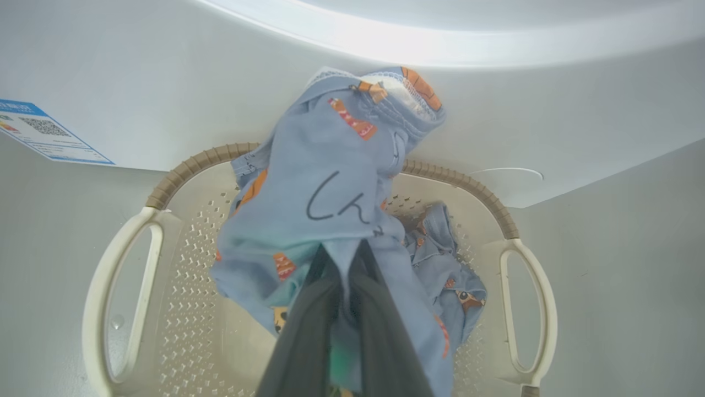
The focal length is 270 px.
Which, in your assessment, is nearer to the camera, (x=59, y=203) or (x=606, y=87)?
(x=606, y=87)

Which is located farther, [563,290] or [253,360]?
[563,290]

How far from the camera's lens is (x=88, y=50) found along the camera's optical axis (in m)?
0.135

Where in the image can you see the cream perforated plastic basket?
[193, 162]

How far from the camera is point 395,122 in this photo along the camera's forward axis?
5.07 inches

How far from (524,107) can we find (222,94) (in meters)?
0.198

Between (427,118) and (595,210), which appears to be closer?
(427,118)

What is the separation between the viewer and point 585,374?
0.336 m

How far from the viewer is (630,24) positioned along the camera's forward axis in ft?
0.406

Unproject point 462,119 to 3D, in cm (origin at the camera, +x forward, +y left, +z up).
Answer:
(19.4, -8.0, 5.3)

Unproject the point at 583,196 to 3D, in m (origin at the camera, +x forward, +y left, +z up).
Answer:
(0.433, -0.379, -0.005)

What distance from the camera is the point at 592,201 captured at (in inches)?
17.09

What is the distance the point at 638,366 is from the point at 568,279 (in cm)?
15.6

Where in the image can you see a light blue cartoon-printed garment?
(330, 182)

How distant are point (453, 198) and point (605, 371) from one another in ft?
1.145

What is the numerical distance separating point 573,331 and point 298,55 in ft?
1.525

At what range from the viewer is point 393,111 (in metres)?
0.126

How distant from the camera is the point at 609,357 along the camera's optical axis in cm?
35.1

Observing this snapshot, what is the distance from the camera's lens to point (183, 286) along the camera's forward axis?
214 millimetres
